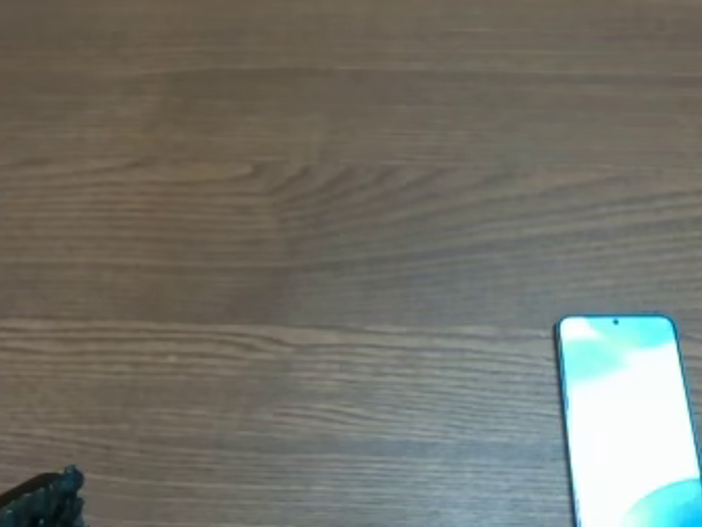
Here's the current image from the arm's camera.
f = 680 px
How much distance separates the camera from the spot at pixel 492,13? 54.2 cm
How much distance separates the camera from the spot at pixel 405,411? 40.4 cm
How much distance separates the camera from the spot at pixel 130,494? 39.3 cm
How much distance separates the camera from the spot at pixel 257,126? 50.4 cm
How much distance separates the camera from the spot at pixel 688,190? 45.9 cm
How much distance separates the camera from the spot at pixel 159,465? 39.9 cm
